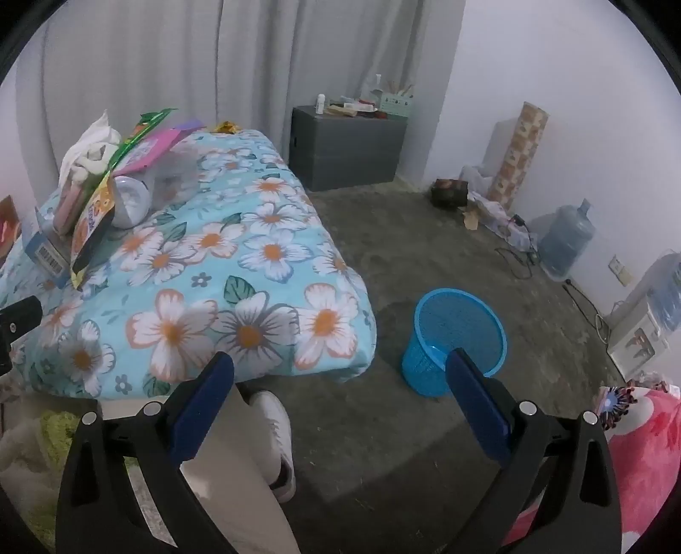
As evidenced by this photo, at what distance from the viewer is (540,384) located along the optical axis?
0.672m

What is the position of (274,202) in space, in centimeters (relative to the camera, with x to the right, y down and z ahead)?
(-7.5, -9.2, 29.1)

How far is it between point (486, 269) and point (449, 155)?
792 millimetres

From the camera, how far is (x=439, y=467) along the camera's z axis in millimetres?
510

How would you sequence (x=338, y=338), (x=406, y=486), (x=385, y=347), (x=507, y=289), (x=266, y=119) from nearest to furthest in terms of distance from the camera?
(x=338, y=338)
(x=406, y=486)
(x=385, y=347)
(x=507, y=289)
(x=266, y=119)

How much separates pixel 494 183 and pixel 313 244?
1632 millimetres

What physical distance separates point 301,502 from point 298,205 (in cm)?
60.5

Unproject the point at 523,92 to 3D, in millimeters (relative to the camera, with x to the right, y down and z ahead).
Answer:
(1189, -1213, 1032)

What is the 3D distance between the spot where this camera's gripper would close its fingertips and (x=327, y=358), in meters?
0.068

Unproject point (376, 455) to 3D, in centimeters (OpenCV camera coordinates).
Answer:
(9.3, 42.0, 53.3)

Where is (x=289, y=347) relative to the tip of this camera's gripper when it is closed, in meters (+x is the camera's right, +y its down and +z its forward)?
(-0.037, 0.011, 0.056)

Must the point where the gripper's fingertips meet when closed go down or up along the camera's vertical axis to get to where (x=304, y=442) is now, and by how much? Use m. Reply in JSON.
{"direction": "down", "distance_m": 0.344}

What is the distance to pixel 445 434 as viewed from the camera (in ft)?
1.881

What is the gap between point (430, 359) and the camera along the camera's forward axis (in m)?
0.504

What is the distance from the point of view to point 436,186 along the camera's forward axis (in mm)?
1398

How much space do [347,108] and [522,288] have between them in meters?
1.228

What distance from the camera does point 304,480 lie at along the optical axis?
47.4 centimetres

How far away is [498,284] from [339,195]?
89.5cm

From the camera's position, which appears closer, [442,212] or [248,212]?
[248,212]

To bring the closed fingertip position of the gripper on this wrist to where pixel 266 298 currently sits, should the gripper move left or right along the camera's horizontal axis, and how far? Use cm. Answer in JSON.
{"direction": "left", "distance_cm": 5.5}

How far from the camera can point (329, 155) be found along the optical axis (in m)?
1.196

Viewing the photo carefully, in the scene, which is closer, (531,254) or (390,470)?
(390,470)

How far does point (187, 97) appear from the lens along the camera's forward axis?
0.839 m

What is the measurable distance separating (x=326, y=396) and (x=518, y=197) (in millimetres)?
1621

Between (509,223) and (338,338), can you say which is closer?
(338,338)

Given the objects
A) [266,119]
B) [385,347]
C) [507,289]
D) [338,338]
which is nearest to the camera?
[338,338]

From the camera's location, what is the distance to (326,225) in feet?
3.653
